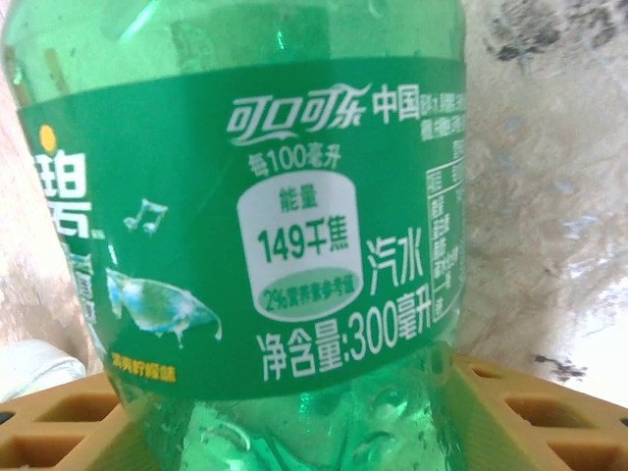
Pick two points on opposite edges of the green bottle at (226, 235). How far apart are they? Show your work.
True size ≈ 6.4 cm
Edges: (59, 235), (463, 235)
Size in the image = 463 − 59 = 404 px
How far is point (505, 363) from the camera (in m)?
0.092
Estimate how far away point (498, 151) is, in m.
0.079
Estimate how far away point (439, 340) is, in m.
0.064
